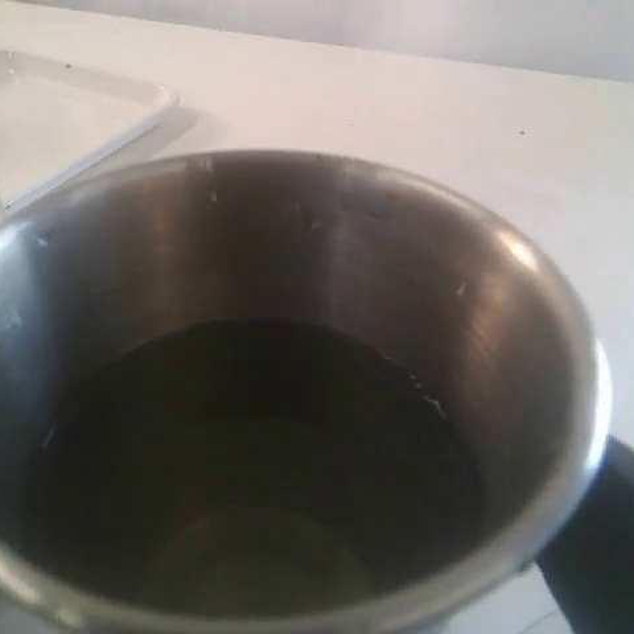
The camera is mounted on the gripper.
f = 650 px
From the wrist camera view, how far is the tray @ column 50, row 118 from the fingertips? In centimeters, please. Looks like 37.7 centimeters.
